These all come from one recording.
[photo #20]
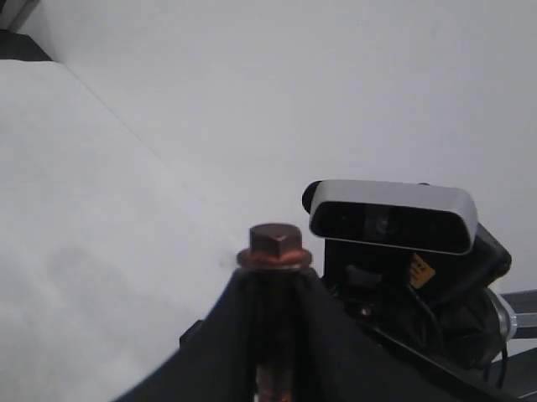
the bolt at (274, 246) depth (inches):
4.1
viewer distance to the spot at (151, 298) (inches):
18.4
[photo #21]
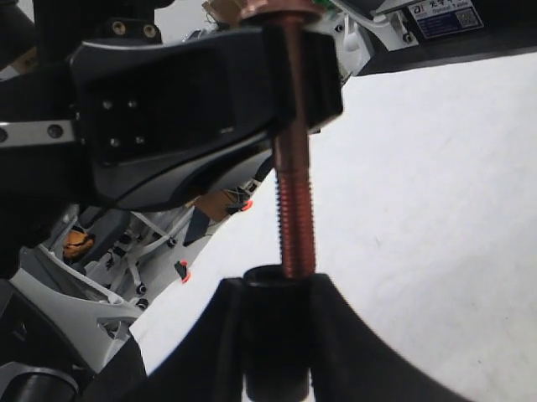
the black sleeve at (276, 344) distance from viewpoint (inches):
4.1
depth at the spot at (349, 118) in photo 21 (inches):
25.6
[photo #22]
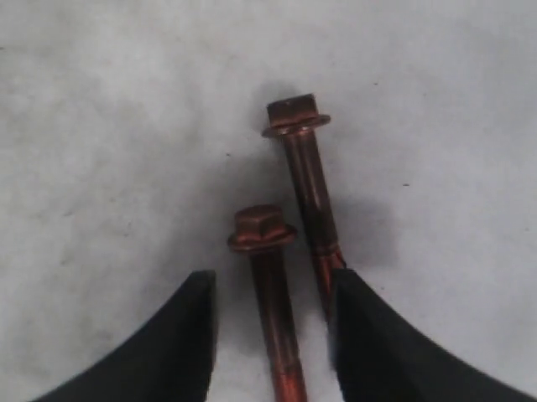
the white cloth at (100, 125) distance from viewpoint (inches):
4.9
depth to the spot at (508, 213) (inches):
6.2
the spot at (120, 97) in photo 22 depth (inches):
4.9
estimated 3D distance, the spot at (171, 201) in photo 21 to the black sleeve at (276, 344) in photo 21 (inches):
2.7
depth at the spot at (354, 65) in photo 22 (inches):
5.6
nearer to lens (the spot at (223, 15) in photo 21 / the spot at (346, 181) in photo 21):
spot at (346, 181) in photo 21
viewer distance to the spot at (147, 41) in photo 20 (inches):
23.6
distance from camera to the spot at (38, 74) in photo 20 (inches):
23.4
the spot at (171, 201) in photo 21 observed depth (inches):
6.0
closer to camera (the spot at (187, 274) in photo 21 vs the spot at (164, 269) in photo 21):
spot at (187, 274) in photo 21
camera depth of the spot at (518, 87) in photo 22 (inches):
6.2
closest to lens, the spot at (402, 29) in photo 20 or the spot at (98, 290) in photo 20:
spot at (98, 290) in photo 20
